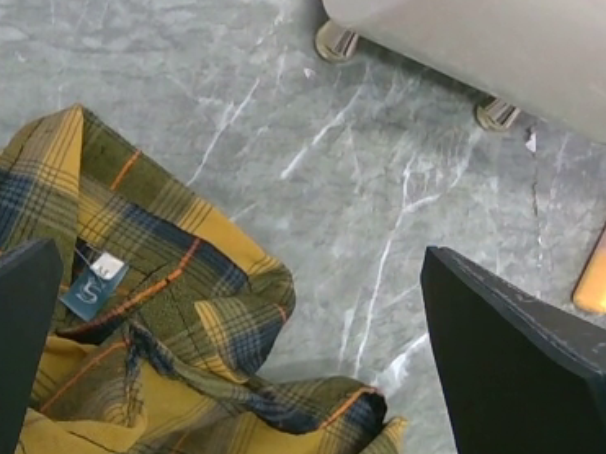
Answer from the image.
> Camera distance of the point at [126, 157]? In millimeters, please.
304 mm.
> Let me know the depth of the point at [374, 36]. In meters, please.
0.309 m.
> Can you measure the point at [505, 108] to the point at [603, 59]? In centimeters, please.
14.6 cm.
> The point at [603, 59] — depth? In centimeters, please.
27.2 cm.
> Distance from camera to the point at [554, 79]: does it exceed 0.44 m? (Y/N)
N.
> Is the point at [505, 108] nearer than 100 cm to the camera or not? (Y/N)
Y.
